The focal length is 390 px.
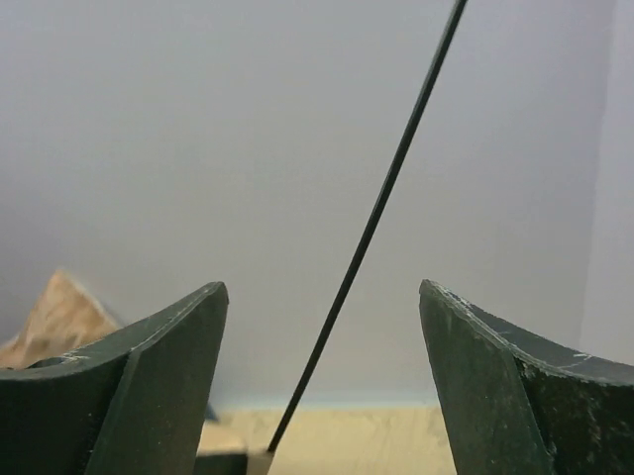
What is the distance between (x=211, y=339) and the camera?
0.427 ft

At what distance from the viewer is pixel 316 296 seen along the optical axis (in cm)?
73.5

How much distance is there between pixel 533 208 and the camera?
1.992 ft

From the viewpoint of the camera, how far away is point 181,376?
103mm

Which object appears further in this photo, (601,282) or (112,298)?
(112,298)

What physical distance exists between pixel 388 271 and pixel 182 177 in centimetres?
39.5

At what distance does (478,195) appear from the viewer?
0.612 meters

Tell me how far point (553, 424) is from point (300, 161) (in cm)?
59.6

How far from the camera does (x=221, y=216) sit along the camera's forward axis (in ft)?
2.275

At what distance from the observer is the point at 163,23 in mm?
572

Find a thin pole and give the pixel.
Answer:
(381, 198)

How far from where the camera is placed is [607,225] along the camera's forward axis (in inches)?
22.11

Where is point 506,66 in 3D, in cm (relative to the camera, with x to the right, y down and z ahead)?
(25.0, -24.4, 53.1)

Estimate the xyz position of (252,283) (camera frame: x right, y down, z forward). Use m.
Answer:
(-0.138, 0.076, 0.743)

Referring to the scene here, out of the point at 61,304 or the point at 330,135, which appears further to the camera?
the point at 61,304

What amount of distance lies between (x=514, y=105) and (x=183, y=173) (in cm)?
53.3

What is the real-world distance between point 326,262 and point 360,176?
169mm

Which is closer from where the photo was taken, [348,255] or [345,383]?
[348,255]
